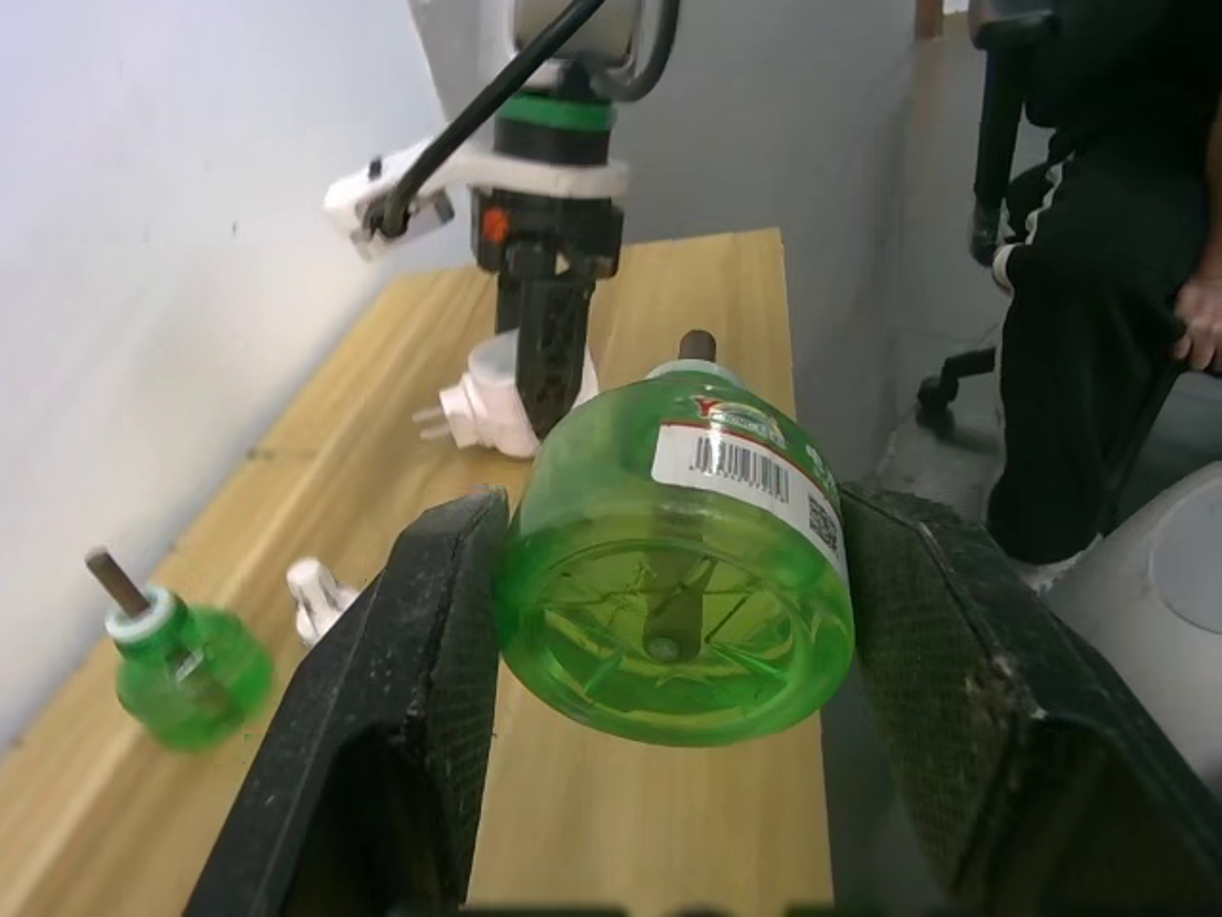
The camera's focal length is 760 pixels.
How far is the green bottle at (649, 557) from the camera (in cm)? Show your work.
Physical span ≈ 3.9 cm
Edge pixels: (501, 571), (842, 540)
Apparent span = √((842 - 501)² + (571 - 540)²) = 342 px
Distance = focal length · physical span / apparent span = 760 · 3.9 / 342 = 8.7 cm
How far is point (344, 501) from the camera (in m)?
0.35
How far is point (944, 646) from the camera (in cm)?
6.9
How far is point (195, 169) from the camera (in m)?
0.42
